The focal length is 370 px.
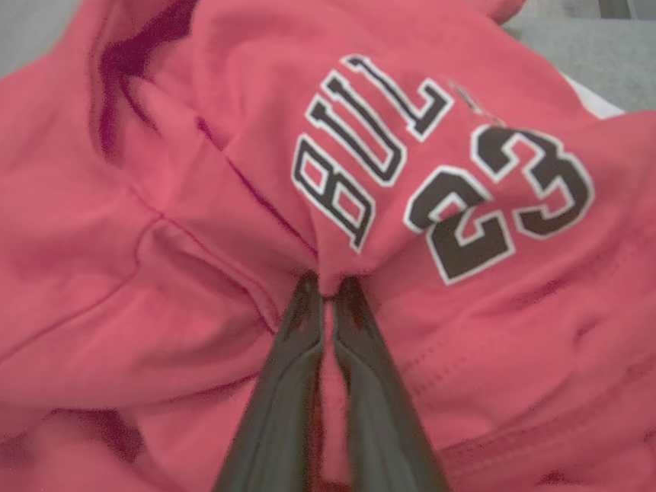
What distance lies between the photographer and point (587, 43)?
0.150 metres

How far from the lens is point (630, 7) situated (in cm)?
45.5

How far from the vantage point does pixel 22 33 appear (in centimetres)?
87.8

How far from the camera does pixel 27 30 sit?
879mm
